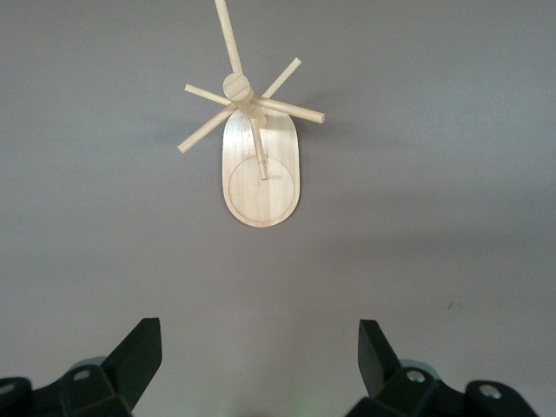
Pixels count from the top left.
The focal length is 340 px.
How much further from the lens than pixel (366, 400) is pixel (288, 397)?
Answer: approx. 589 mm
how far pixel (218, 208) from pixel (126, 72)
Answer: approx. 283 mm
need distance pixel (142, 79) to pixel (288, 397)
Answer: approx. 664 mm
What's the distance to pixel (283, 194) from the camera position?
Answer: approx. 602 mm
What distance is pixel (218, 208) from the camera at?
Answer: approx. 617 mm
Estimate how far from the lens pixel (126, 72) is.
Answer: approx. 580 mm
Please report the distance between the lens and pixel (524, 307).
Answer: approx. 641 mm
